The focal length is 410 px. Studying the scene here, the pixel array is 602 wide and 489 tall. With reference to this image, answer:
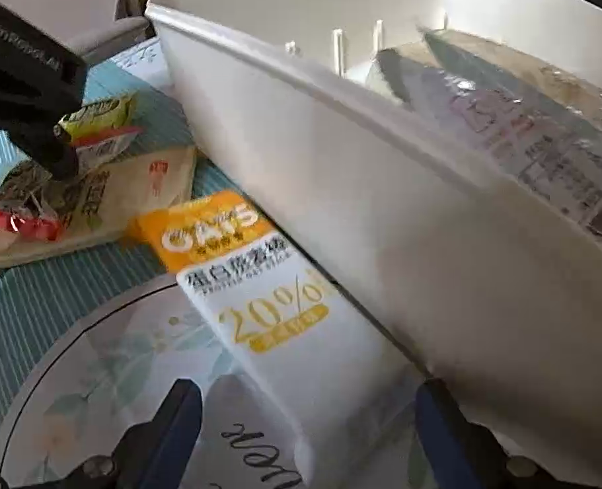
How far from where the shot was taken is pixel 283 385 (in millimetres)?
116

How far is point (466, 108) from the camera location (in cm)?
8.9

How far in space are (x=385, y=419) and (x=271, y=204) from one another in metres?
0.09

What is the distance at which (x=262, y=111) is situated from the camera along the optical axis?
12.2 cm

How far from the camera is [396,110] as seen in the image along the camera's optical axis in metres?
0.08

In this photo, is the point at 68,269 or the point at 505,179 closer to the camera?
the point at 505,179

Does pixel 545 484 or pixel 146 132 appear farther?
pixel 146 132

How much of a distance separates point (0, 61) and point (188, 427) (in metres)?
0.13

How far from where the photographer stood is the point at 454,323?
0.320 feet

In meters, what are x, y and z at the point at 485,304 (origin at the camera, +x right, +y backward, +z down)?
(0.041, -0.082, 0.013)

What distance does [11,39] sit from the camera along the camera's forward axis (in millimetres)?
94

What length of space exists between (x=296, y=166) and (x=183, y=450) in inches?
3.50

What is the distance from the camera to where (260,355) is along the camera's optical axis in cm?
12.2

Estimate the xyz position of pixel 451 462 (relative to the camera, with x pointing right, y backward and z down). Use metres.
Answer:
(0.036, -0.082, 0.052)

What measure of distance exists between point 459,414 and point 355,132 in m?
0.07

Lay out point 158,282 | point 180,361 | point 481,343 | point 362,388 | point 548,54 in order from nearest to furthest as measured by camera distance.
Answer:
1. point 481,343
2. point 362,388
3. point 180,361
4. point 158,282
5. point 548,54

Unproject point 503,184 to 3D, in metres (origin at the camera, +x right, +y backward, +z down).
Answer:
(0.035, -0.063, -0.011)

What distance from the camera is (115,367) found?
14.0 cm

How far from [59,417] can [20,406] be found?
0.91 inches

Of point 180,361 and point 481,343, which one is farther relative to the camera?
point 180,361

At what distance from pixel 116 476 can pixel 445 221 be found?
0.09 metres

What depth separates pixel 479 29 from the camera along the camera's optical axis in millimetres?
268

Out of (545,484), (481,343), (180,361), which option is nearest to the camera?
(545,484)
